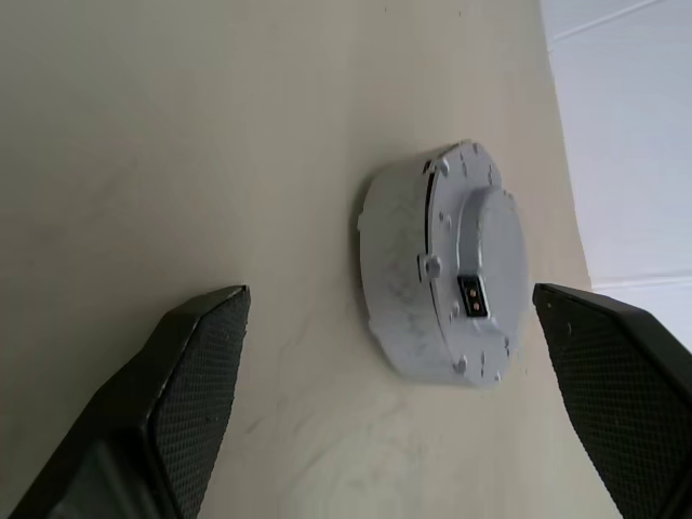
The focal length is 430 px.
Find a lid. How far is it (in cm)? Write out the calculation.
Location: (480, 275)
Edge pixels: (429, 151), (457, 384)
Size in pixels = √((457 − 429)² + (384 − 151)²) = 235 px
Physical size ≈ 7.8 cm
Distance from the camera = focal length × physical size / size in pixels = 430 × 7.8 / 235 = 14.3 cm
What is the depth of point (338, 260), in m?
0.141
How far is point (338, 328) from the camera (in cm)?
13.7
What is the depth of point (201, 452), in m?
0.072
